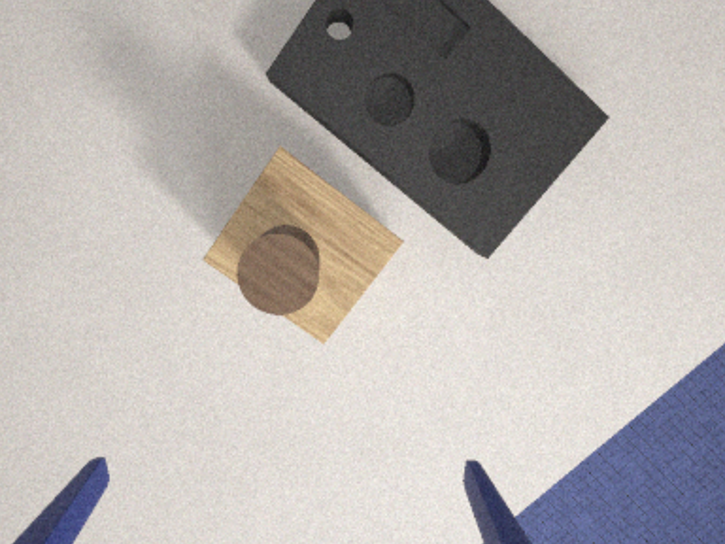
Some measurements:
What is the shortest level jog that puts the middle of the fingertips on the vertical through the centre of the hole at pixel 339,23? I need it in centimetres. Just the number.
14.2
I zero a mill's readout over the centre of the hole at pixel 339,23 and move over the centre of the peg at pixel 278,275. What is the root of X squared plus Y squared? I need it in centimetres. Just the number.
11.5
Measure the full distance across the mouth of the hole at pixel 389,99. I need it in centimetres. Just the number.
2.5
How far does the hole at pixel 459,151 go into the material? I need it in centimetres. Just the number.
1.5
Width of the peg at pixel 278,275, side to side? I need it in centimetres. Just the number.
3.3
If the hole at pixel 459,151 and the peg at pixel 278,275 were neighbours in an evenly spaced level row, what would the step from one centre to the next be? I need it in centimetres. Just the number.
10.4
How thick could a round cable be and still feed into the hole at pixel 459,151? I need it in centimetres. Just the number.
3.3
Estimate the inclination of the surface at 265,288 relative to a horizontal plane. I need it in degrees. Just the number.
0
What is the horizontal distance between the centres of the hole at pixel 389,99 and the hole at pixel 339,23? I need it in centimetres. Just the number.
4.3
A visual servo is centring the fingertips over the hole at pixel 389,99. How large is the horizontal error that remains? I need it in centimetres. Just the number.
11.6
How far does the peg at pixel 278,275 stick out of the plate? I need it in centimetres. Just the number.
4.4
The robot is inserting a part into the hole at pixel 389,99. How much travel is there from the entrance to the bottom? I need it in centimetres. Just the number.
1.1
